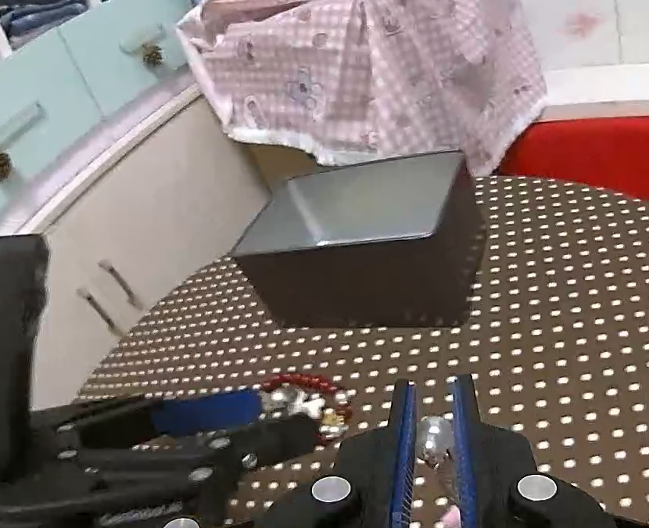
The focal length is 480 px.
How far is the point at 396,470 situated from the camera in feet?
0.27

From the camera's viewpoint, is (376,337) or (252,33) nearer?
(376,337)

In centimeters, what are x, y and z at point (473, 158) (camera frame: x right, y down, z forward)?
(31.8, -23.3, 100.0)

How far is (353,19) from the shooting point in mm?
767

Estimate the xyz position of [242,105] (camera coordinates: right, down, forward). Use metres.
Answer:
(-0.191, -0.341, 1.014)

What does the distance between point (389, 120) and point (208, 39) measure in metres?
0.51

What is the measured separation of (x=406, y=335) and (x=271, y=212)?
0.425 feet

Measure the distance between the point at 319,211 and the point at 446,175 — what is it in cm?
8.3

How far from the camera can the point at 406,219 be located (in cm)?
26.0

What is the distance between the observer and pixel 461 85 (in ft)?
3.21

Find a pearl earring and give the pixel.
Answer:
[433,435]

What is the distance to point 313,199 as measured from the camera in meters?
0.33

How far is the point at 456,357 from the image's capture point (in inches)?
10.26

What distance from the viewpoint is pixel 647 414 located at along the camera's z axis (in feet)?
0.59

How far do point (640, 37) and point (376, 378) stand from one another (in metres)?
1.45

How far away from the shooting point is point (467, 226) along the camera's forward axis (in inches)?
11.43

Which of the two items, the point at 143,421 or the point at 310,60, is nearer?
the point at 143,421

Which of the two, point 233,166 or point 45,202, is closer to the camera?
point 45,202
